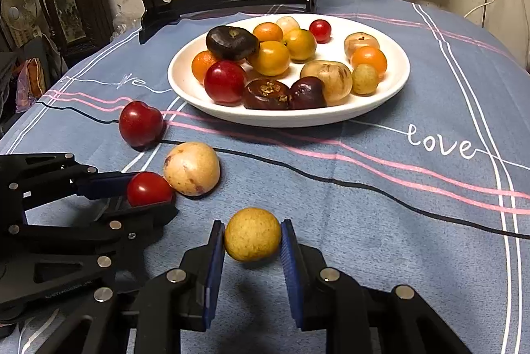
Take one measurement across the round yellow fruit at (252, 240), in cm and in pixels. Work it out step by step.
Actual span ≈ 2.6 cm
Opposite edges: (252, 207), (252, 262)
Span in pixels = 262 − 207 = 55 px
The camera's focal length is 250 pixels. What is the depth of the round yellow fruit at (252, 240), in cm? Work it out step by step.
Depth = focal length × actual span ÷ span in pixels = 250 × 2.6 ÷ 55 = 11.8 cm
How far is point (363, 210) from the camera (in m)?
0.143
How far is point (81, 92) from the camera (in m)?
0.327
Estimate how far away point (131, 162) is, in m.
0.208
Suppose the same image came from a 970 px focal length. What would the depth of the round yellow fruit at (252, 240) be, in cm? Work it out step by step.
Depth = focal length × actual span ÷ span in pixels = 970 × 2.6 ÷ 55 = 45.9 cm
